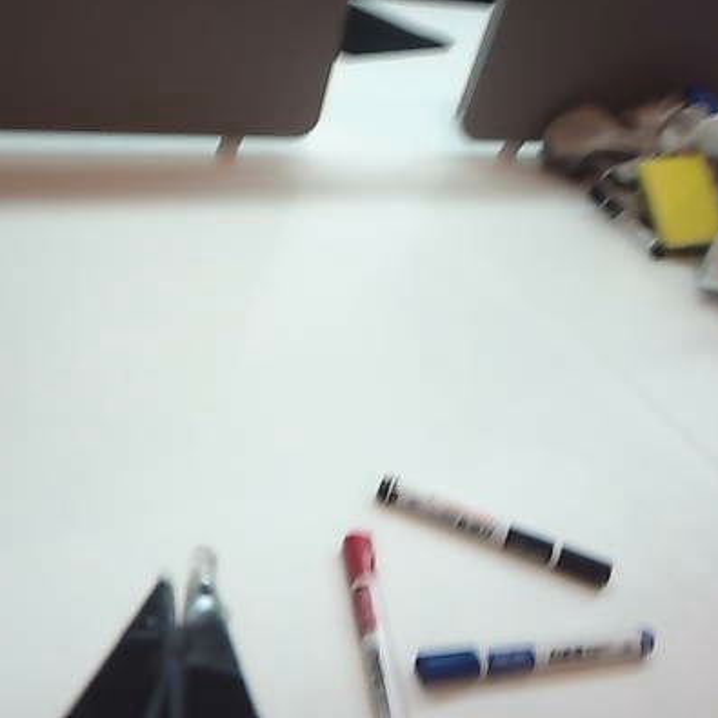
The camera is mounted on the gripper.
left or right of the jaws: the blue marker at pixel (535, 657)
For the blue marker at pixel (535, 657), it's right.

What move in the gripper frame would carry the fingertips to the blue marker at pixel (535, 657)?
Go 15.0 cm to the right, 30.1 cm down and 22.2 cm forward.

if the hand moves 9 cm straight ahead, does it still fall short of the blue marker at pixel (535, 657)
yes

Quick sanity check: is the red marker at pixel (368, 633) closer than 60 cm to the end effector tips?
yes

